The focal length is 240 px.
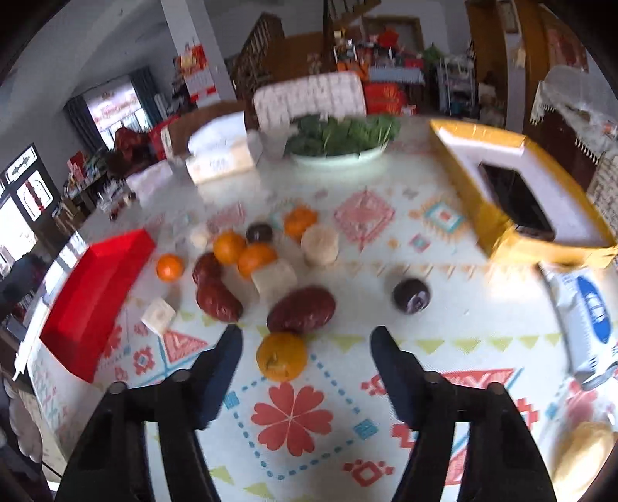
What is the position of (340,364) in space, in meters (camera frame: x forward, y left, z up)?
(0.151, -0.024, -0.067)

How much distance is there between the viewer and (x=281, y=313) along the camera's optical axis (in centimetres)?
16.2

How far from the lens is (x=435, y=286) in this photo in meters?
0.172

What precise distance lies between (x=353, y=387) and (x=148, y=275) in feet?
0.936

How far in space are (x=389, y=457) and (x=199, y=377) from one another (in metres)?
0.119

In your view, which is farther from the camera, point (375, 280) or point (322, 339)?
point (375, 280)

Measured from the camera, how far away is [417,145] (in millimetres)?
349

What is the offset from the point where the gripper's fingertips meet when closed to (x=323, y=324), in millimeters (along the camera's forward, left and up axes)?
(32, -11, -3)

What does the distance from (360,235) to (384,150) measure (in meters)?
0.204

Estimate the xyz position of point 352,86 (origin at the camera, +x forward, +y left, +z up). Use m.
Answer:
(0.656, -0.167, 0.645)

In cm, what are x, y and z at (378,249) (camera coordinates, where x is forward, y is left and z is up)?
(21.2, -6.7, 1.6)

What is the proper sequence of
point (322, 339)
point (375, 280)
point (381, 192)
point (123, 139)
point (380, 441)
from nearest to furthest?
point (380, 441) < point (322, 339) < point (375, 280) < point (381, 192) < point (123, 139)

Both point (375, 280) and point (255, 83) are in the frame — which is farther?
point (255, 83)

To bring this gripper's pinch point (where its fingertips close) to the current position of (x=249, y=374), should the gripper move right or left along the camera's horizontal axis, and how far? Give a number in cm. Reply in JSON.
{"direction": "left", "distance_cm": 4.2}

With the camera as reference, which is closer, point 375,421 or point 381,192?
point 375,421

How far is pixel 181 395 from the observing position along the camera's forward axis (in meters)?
0.061

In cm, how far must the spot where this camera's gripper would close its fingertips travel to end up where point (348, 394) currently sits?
5.4

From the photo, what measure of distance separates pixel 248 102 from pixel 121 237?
0.748m

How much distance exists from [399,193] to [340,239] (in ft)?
0.347

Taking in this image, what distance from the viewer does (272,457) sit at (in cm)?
11.5

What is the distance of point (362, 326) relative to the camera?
0.546 feet

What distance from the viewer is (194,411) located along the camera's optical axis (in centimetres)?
6.1

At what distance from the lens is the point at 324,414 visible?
130 mm

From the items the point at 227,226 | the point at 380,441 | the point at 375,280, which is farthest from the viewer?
the point at 227,226

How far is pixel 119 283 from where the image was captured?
0.242 m

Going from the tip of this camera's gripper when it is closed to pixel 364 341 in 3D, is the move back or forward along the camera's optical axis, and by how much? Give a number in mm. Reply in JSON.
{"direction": "forward", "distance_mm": 29}

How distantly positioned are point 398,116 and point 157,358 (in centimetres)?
67.0
